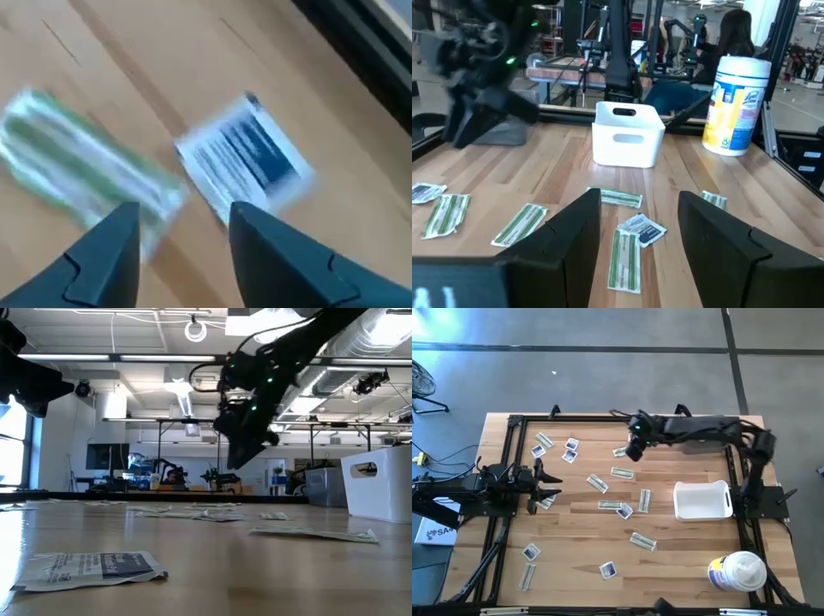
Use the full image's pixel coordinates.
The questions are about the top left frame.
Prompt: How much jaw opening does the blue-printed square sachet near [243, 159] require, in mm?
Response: 50 millimeters.

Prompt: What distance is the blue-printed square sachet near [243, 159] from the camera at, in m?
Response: 0.194 meters.

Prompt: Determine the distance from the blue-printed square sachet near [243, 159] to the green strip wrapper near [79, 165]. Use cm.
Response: 7.5 centimeters.

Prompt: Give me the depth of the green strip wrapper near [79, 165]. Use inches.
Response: 7.4 inches.

